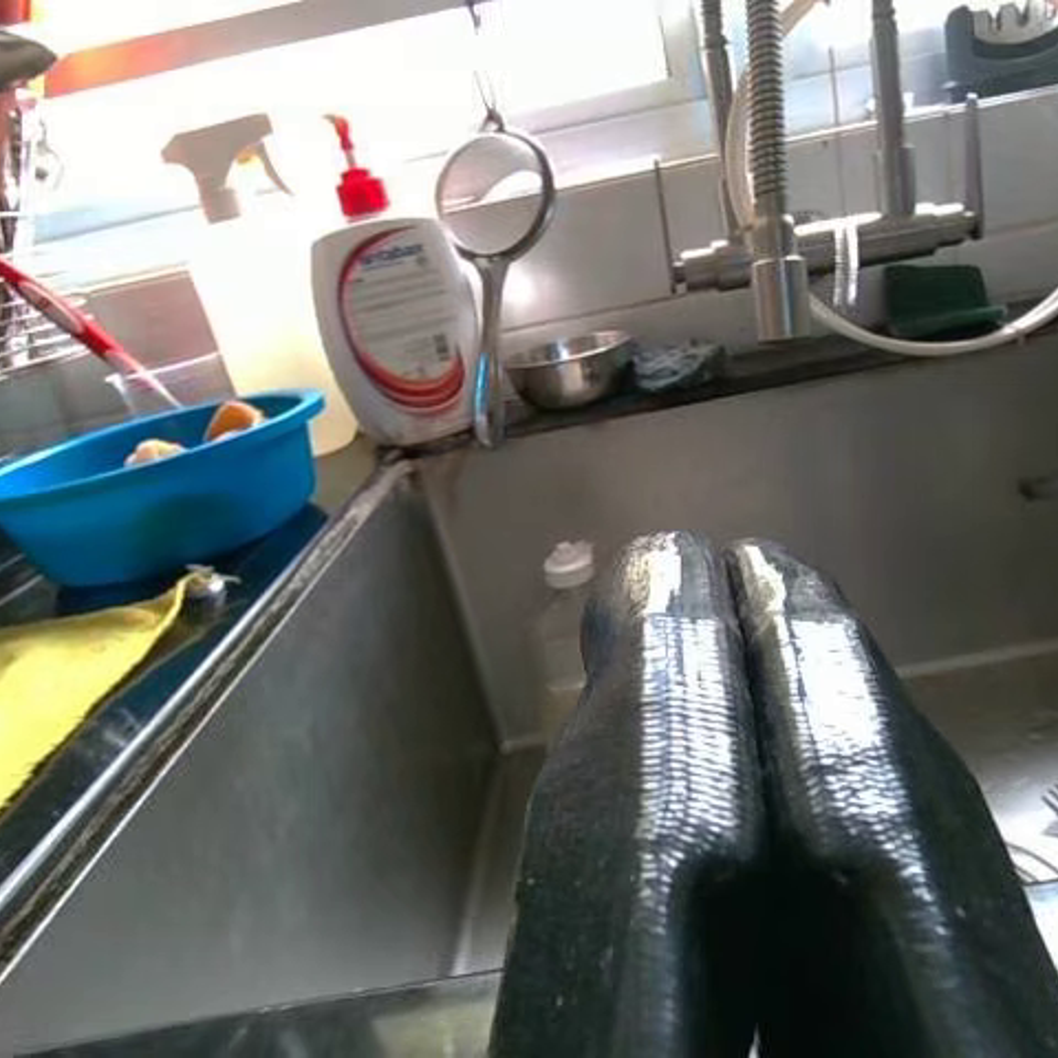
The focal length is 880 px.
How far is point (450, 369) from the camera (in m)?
0.536
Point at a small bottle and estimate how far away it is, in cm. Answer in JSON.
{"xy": [567, 567], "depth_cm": 50.0}
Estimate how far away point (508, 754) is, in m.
0.602
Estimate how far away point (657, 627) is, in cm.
7.2
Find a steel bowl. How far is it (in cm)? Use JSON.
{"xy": [571, 373], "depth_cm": 53.7}
